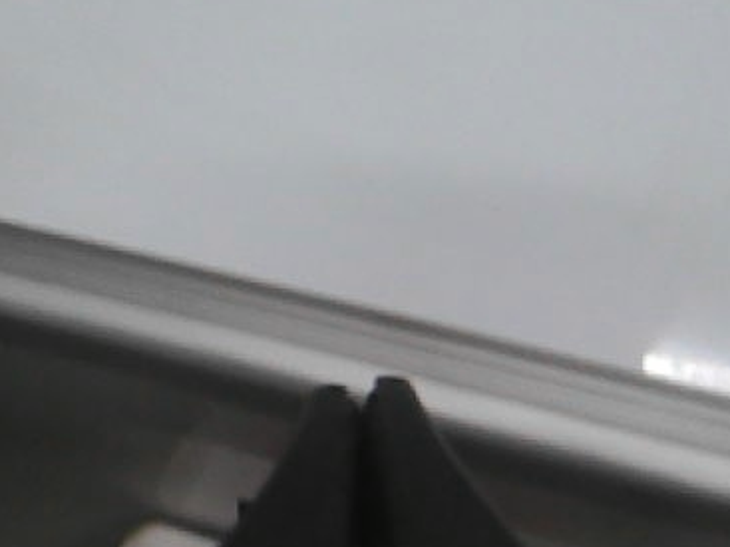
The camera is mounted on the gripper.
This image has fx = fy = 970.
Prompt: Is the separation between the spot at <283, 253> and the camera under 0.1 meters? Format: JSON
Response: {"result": false}

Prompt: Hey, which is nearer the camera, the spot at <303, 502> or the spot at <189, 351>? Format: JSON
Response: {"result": "spot at <303, 502>"}

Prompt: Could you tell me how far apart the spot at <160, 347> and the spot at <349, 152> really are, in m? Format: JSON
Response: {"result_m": 0.061}

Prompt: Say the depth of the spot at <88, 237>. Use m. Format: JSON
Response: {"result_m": 0.223}

